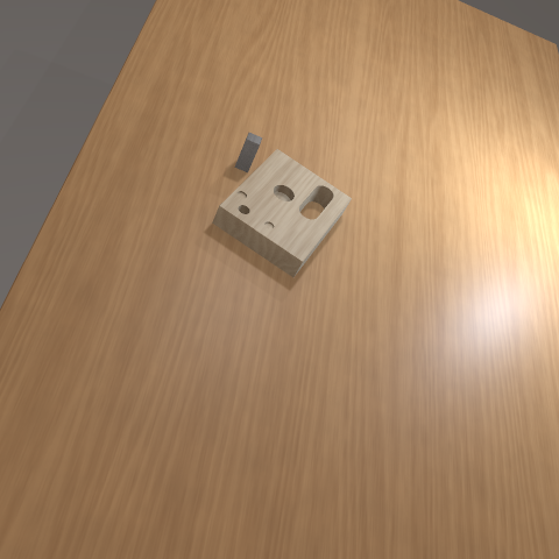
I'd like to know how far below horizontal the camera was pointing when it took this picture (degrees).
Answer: 47°
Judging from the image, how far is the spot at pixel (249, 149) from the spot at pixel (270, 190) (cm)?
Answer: 8.2 cm
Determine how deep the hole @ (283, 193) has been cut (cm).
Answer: 1.6 cm
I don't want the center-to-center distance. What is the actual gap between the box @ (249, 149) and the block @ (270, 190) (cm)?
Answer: 1.7 cm
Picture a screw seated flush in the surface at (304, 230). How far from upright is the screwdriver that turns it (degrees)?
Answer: 0°
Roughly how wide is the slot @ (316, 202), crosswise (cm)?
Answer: 3.3 cm
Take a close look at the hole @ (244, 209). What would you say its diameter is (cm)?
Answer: 1.8 cm
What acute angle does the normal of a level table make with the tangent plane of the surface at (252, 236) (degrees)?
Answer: 1°
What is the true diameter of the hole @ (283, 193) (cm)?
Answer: 3.5 cm
